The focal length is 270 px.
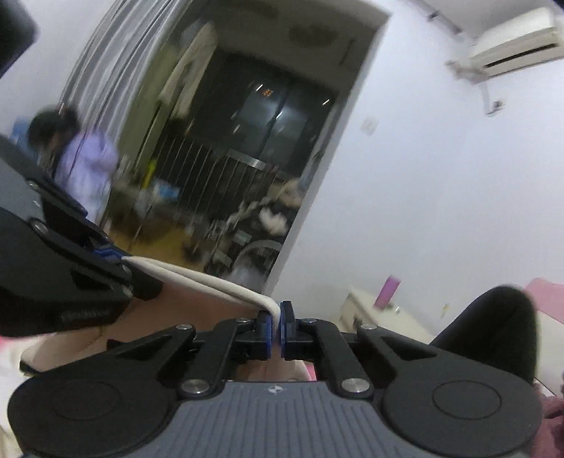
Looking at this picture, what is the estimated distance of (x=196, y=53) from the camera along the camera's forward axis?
219.9 centimetres

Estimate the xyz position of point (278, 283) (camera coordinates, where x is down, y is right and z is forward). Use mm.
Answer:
(301, -17, 1509)

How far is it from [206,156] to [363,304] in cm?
240.1

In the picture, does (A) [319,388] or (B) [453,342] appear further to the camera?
(B) [453,342]

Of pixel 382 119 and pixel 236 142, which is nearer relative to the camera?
pixel 382 119

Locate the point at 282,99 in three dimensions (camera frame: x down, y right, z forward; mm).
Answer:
(-1523, 8, 2978)

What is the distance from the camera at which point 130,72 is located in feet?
3.74

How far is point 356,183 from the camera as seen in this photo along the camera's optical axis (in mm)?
1466

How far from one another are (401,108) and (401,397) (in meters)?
1.71

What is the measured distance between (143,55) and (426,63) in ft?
5.61

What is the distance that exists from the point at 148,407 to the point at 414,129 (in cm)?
173.8

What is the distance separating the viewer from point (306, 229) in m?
1.48

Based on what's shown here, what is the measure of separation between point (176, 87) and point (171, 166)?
3.133 ft

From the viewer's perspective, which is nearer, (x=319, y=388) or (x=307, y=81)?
(x=319, y=388)

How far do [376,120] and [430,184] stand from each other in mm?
499

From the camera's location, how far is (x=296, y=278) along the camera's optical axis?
1505 mm

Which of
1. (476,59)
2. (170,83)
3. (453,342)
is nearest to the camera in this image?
(453,342)

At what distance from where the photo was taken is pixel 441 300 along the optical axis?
46.80 inches

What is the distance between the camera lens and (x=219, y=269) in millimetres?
2018

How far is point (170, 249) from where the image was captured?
7.322 ft

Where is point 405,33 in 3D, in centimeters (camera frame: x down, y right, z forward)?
(-129.5, 81.9, 133.0)

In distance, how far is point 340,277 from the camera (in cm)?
150.6

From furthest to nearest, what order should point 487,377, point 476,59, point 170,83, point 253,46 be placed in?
point 253,46, point 170,83, point 476,59, point 487,377
